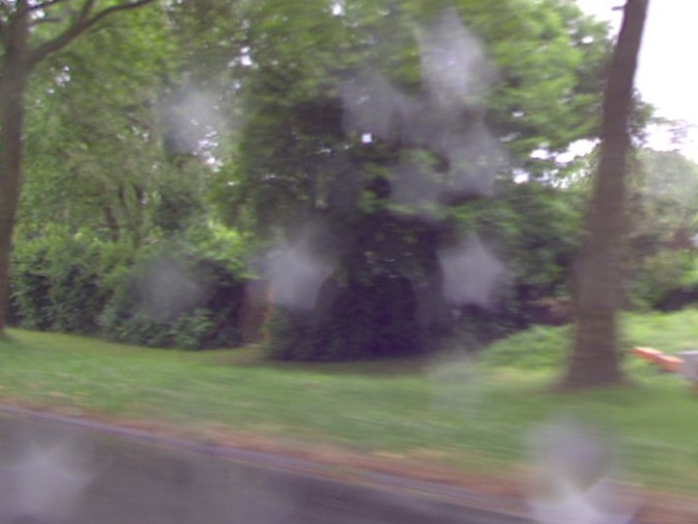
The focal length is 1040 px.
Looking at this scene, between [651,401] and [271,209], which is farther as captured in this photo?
[271,209]

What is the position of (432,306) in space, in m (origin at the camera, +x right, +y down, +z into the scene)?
(2.01, 1.01, 24.67)

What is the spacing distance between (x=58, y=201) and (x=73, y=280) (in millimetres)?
11591

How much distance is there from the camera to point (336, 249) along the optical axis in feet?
76.6

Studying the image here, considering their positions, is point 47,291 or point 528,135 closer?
point 528,135

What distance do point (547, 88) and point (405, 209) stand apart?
5947 mm

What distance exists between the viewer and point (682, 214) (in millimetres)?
25672

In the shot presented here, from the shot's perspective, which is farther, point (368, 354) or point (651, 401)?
point (368, 354)

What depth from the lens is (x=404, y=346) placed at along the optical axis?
25.8 metres

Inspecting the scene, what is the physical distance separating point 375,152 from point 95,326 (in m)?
19.4

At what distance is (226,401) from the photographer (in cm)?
956

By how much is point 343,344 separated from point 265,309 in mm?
2806

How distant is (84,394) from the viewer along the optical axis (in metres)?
10.7

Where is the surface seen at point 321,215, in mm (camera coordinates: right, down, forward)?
(-601, -1057, 24737)

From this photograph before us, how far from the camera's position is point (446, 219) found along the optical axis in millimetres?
21024

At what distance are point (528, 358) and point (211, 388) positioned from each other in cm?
1060

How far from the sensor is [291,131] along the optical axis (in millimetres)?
26053

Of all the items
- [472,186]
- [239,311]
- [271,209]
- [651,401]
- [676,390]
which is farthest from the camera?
[239,311]

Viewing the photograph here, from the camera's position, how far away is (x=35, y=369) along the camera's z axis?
12.9 meters

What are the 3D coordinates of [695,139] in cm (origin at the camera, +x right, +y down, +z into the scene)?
(895, -308, 2596)

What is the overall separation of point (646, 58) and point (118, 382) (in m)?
6.34

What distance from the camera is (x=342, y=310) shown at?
25.9 meters

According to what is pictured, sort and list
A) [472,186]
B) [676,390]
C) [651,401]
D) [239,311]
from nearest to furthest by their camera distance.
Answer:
[651,401] → [676,390] → [472,186] → [239,311]
